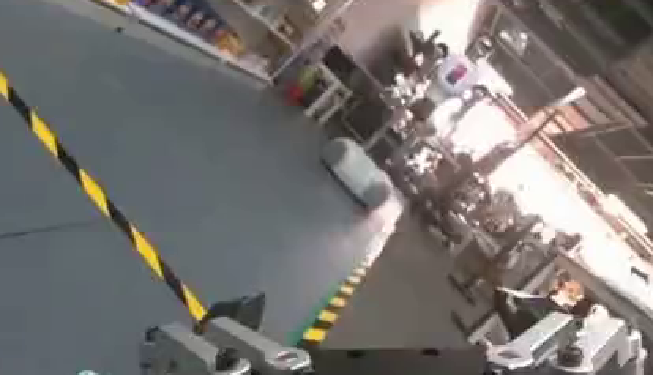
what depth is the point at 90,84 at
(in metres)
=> about 1.682 metres
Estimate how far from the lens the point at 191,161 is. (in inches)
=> about 73.3 inches
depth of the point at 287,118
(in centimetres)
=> about 423.3 centimetres
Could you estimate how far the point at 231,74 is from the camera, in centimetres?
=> about 382.0 centimetres
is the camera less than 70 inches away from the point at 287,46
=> no
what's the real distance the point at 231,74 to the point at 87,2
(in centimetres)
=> about 170.9 centimetres
